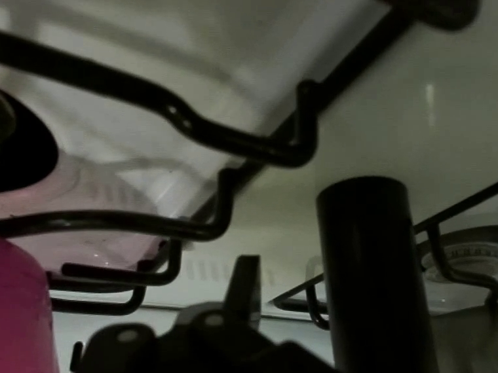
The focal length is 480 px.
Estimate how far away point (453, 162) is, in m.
0.19
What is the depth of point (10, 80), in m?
0.17
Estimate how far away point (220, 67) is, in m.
0.15
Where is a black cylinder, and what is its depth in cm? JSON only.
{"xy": [381, 333], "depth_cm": 17.5}
